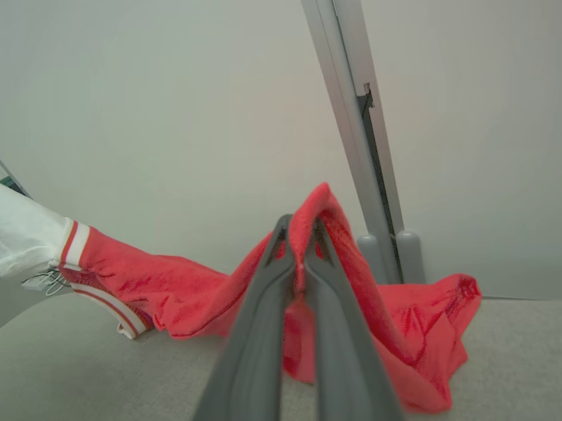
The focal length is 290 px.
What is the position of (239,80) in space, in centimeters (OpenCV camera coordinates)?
(-6.7, -20.7, 45.8)

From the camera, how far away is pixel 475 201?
42.4 cm

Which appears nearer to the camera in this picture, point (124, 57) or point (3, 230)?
point (3, 230)

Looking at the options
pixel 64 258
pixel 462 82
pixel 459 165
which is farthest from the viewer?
pixel 459 165

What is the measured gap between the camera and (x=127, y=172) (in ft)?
2.21

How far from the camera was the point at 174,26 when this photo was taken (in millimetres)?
446

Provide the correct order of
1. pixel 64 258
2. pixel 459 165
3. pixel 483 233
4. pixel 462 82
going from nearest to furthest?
pixel 64 258, pixel 462 82, pixel 459 165, pixel 483 233

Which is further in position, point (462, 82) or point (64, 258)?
point (462, 82)

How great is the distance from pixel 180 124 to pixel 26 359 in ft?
1.39

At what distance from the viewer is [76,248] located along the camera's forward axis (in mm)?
257

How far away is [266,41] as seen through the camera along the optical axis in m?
0.41

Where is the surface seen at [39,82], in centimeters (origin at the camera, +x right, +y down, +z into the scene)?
(-51.0, -27.1, 61.7)

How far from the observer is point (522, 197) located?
39.3 cm

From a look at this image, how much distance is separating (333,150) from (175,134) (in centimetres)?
30.9

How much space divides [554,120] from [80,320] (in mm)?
720

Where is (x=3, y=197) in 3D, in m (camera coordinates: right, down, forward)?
(-0.255, -0.012, 0.272)

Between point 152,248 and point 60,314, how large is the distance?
0.32 meters

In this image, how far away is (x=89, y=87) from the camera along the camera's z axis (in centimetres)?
57.4

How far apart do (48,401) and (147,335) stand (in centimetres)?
11.2

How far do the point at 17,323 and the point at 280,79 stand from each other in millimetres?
616

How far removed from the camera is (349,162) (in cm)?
46.7

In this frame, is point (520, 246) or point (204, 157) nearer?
point (520, 246)

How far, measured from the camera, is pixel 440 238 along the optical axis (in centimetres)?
48.3
